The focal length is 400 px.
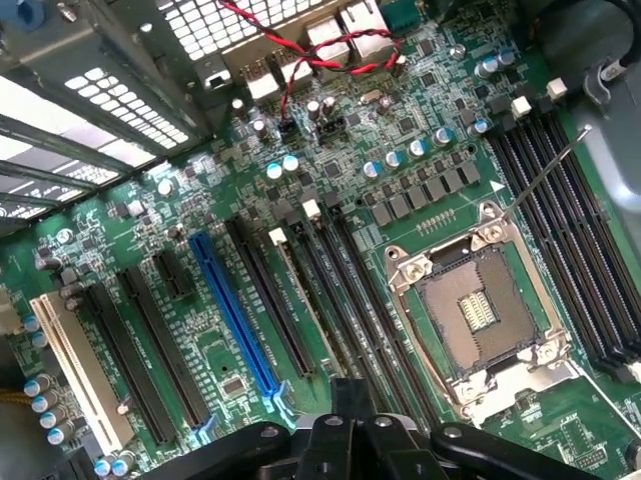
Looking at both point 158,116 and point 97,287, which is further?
point 97,287

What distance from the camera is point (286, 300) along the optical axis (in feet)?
0.69

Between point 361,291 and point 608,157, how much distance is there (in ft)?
0.49

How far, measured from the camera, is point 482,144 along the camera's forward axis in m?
0.21

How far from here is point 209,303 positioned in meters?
0.21

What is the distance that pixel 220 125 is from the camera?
0.21 m

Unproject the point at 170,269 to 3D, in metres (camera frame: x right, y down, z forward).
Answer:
(-0.075, 0.012, 0.197)

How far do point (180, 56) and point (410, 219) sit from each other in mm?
133

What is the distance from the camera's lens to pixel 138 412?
8.18 inches

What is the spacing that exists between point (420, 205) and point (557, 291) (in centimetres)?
9.0

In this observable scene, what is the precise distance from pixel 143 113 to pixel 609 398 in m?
0.27

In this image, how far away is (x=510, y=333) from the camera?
21.0 centimetres

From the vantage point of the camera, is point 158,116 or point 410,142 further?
point 410,142

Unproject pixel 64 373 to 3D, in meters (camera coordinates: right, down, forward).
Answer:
(-0.134, 0.068, 0.205)

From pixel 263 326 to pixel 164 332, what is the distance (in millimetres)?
52

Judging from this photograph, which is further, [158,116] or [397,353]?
[397,353]

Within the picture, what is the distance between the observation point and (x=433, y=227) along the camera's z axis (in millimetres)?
210

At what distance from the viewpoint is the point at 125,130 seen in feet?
0.51

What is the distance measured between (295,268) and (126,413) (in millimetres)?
118

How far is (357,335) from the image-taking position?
0.21 m

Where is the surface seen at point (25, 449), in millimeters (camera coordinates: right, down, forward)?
(-147, 102, 195)
